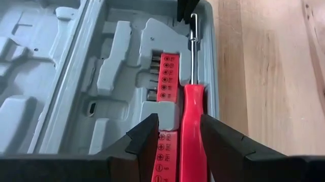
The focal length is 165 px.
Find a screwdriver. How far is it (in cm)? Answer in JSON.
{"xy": [191, 121], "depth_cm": 12.2}
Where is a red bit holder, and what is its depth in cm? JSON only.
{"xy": [168, 76], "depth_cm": 14.2}
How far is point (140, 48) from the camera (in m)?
0.151
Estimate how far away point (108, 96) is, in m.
0.138
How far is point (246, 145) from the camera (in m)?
0.064
